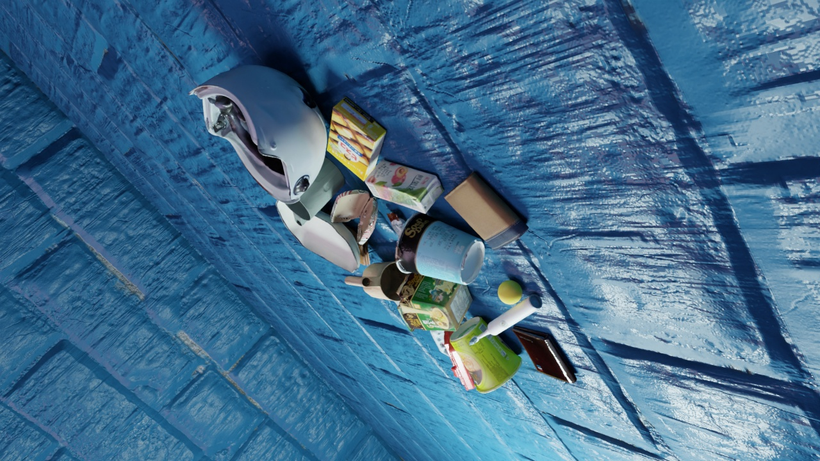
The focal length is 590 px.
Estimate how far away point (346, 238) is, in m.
1.317
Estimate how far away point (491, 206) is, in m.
0.845
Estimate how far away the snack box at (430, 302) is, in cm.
113.7
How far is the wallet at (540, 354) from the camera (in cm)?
110.1
